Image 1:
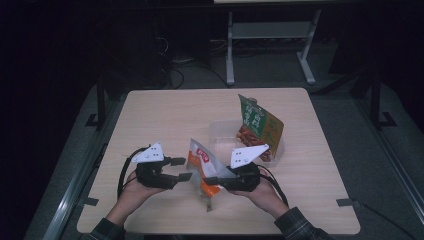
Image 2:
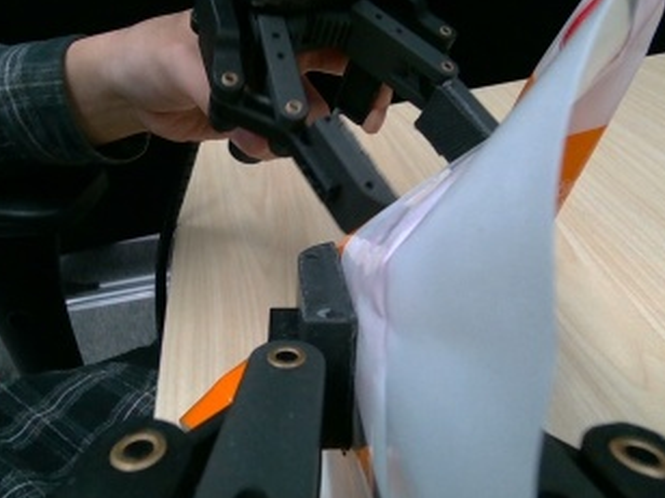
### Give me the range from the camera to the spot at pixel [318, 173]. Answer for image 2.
149 mm

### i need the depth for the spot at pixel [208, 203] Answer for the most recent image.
380 mm

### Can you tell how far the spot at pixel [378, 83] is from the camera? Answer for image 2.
207 mm

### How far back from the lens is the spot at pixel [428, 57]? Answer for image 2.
182 mm

